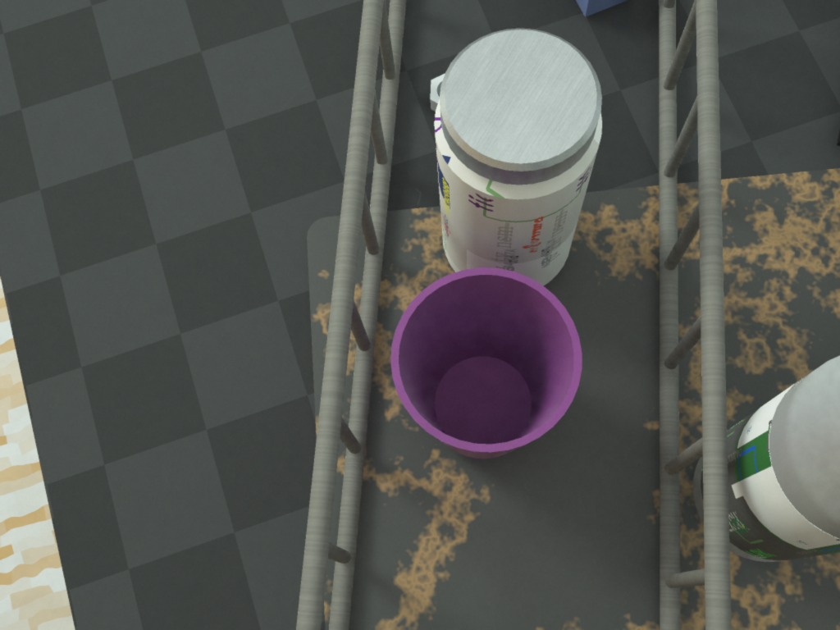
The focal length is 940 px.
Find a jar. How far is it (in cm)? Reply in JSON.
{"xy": [515, 151], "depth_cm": 32.6}
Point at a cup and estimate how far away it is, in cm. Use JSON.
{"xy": [486, 361], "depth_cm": 44.2}
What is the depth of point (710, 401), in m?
0.34
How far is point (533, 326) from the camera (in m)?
0.39
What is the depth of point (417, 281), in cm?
46.0
